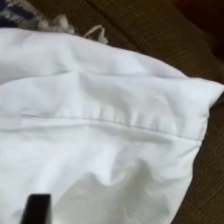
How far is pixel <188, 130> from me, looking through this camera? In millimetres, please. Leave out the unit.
287
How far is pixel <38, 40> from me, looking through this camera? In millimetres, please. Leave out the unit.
298
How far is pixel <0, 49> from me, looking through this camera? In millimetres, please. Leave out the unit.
290
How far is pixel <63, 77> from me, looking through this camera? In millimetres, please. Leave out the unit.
299
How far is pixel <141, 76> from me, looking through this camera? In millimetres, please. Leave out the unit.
297
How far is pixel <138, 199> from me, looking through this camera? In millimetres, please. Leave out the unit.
301
